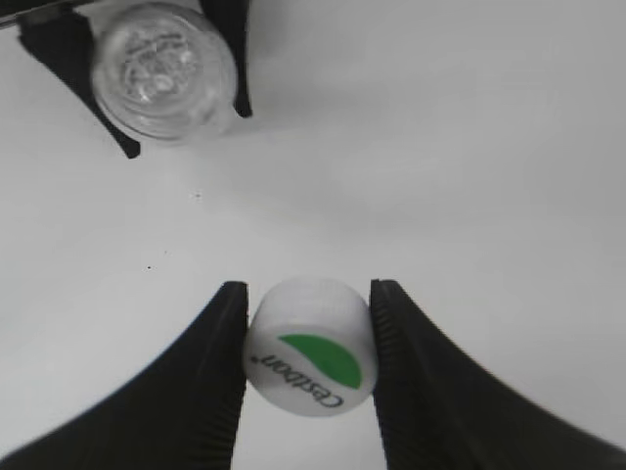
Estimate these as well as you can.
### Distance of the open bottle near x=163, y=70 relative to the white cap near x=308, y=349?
About 14.4 centimeters.

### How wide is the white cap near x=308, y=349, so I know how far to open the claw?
Somewhere near 2.7 centimeters.

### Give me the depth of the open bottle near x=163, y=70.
Its depth is about 19.5 centimeters.

